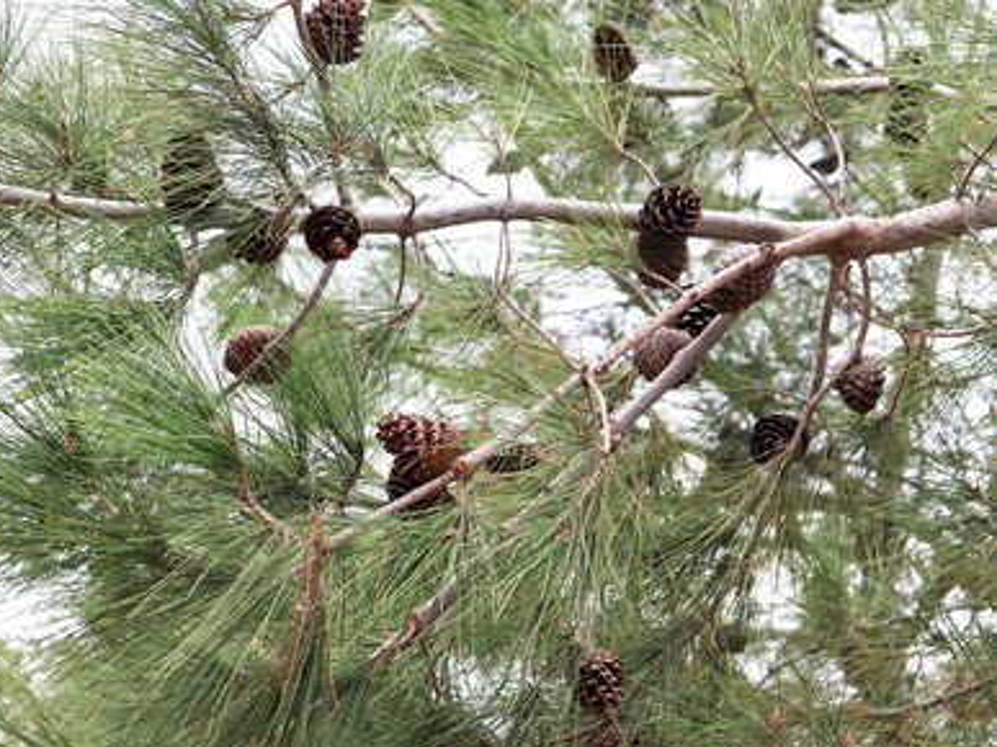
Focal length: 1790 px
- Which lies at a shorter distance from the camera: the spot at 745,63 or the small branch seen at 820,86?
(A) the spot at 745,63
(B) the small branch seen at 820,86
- (A)
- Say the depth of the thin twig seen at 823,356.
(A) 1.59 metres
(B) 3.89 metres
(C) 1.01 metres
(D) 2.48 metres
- (A)
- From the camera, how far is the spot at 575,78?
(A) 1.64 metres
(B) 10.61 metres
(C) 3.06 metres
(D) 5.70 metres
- (A)
